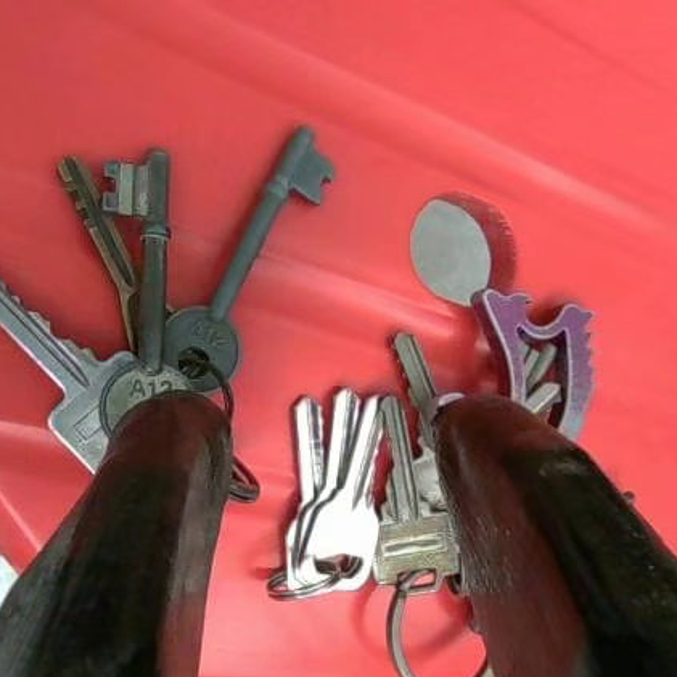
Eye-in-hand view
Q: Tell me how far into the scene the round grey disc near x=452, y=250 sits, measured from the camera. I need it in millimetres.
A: It's about 159 millimetres away.
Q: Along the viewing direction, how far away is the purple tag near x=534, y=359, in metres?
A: Around 0.17 metres.
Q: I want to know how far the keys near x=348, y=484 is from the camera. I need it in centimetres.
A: It's roughly 15 centimetres from the lens.
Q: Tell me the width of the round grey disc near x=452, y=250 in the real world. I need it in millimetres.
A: Approximately 25 millimetres.
